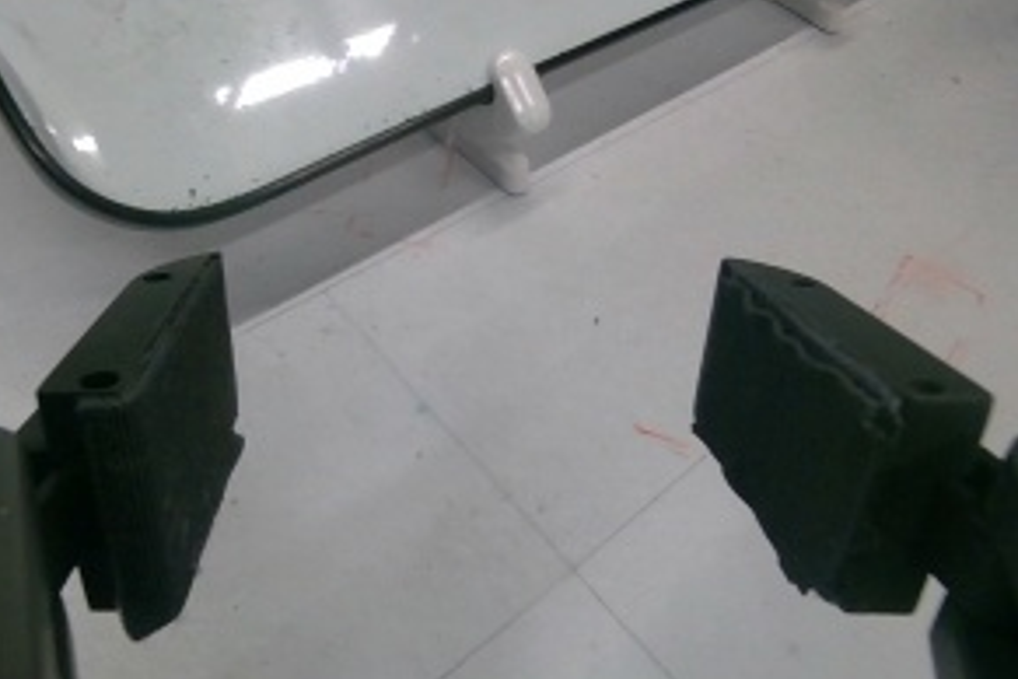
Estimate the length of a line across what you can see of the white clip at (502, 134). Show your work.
True size ≈ 3.0 cm
Endpoints: (477, 163), (545, 87)
Apparent size = √((545 - 477)² + (163 - 87)²) = 102 px
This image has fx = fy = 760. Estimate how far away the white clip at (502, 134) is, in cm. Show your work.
Depth = focal length × true size / apparent size = 760 × 3.0 / 102 = 22.4 cm
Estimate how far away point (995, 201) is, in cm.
25.2
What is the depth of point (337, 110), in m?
0.18
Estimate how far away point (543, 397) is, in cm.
18.7
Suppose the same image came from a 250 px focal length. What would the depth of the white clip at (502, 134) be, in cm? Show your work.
Depth = focal length × true size / apparent size = 250 × 3.0 / 102 = 7.4 cm
